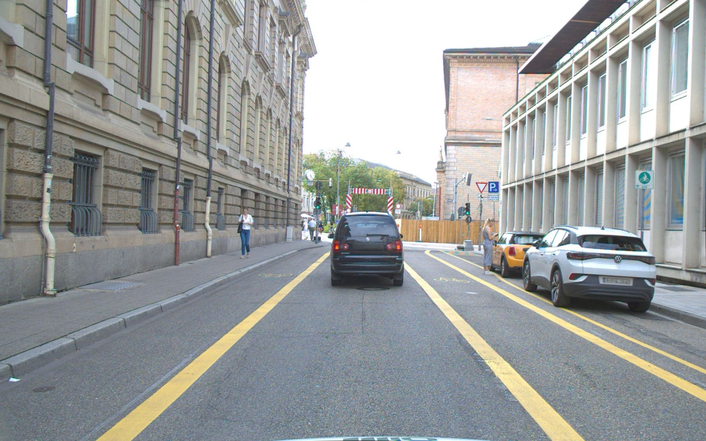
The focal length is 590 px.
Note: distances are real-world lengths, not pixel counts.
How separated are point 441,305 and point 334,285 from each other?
3582 mm

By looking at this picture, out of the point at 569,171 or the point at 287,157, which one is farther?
the point at 287,157

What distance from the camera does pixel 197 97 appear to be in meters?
20.0

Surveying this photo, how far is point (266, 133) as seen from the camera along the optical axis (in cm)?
3273

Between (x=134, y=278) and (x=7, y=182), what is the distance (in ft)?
15.6

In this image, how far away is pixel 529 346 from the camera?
776 cm

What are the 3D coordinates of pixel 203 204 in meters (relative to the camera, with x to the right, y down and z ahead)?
(-5.33, -0.42, 20.44)

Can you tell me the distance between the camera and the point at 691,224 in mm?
16330

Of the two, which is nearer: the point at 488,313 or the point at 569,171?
the point at 488,313

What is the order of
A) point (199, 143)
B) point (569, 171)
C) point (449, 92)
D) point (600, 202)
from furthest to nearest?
point (449, 92) → point (569, 171) → point (600, 202) → point (199, 143)

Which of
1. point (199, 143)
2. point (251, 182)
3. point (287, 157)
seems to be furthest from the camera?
point (287, 157)

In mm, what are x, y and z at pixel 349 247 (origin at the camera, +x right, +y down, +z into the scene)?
(-222, 656, 13549)

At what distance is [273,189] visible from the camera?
34869 mm

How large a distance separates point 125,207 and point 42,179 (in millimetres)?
3576

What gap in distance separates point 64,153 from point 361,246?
6.34 meters

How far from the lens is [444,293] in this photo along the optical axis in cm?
1341

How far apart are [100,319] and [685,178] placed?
1520 centimetres

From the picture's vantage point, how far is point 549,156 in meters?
30.0

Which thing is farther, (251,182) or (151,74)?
(251,182)

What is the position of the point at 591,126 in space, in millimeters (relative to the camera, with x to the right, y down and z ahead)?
(9479, -3515, 24153)

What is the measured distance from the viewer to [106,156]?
1279 centimetres

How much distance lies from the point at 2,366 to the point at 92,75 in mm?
7371

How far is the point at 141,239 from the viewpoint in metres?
14.5
